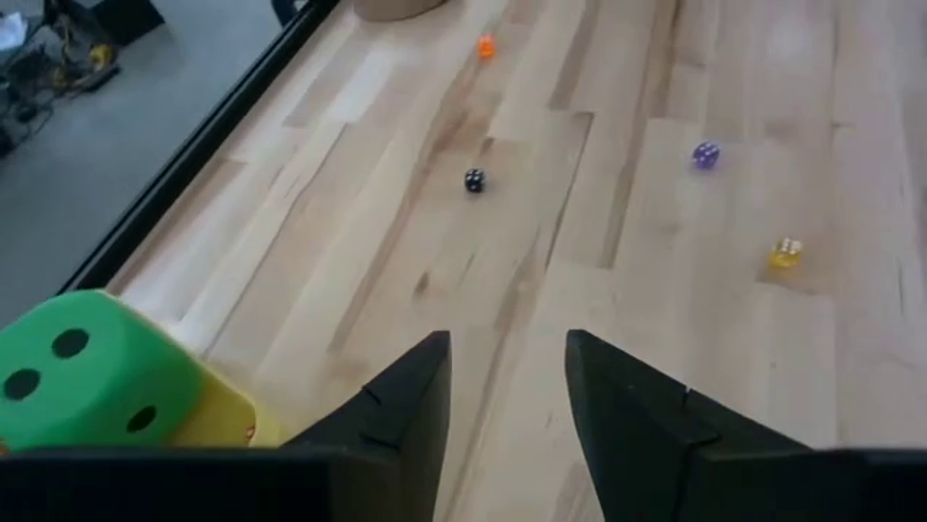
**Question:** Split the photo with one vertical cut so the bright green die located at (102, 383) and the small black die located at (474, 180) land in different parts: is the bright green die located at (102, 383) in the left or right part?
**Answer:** left

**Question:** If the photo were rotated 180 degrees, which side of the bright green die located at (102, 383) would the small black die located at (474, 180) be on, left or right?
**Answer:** left

